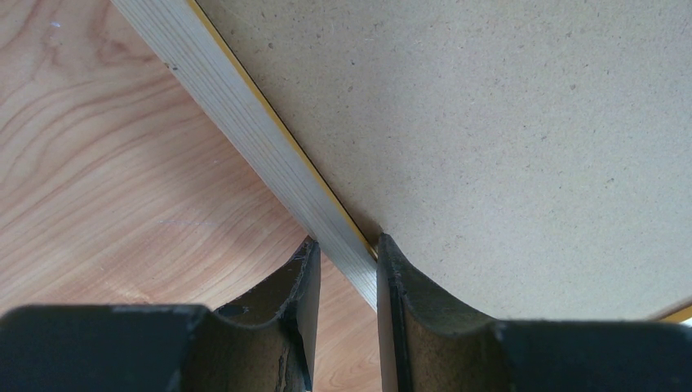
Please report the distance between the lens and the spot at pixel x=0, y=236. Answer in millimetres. 126 millimetres
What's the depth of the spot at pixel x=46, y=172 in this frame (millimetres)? 117 millimetres
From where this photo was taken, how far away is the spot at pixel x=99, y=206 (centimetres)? 13 centimetres
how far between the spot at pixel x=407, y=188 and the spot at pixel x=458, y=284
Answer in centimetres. 7 centimetres
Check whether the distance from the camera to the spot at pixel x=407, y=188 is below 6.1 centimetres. no
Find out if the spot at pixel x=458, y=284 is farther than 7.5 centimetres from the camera yes
